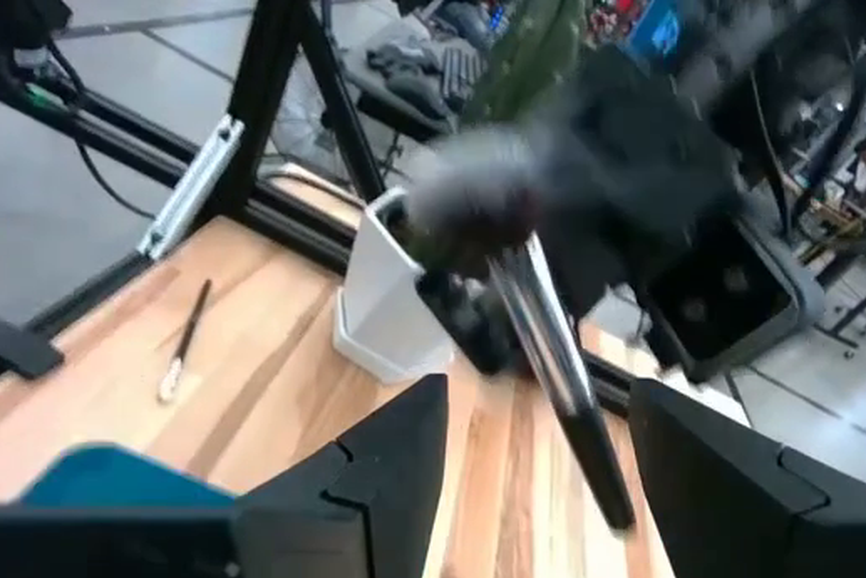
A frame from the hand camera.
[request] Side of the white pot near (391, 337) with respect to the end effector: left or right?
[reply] Left, as far as I can tell.
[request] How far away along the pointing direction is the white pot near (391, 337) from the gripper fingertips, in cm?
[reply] 34.6 cm or so.
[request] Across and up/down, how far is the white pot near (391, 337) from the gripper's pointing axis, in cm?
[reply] Move the gripper 9.8 cm left and 14.1 cm down.
